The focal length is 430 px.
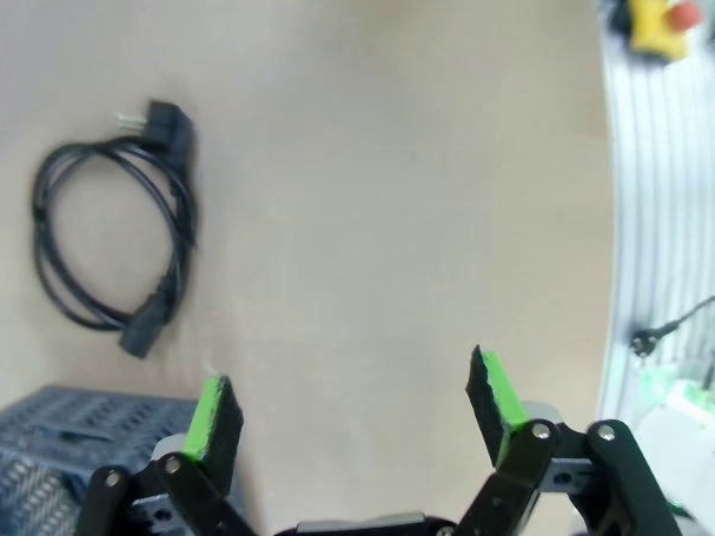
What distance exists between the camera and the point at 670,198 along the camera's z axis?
0.44 metres

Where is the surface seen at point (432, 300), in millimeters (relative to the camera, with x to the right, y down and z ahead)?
(54, 24, 304)

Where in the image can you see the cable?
[106, 245]

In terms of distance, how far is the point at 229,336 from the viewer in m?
0.31

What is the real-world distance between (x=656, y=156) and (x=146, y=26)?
56.5cm

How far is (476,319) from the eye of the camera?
0.31 meters

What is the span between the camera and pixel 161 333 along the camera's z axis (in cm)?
30.5

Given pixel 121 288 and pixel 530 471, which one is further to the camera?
pixel 121 288

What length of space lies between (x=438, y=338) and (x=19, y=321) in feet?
1.21

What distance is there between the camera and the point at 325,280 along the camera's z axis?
301 mm

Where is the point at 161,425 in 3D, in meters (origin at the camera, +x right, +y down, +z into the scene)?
(-0.138, 0.111, 0.267)

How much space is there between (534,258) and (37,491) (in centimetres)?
48.7

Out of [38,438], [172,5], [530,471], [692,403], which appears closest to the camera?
[530,471]

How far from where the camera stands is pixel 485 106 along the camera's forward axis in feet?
0.93

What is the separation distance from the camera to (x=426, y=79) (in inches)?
11.08

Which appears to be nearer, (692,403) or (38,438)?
(38,438)

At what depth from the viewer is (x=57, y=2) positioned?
26.1 cm

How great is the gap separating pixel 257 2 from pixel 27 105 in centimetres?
22.2
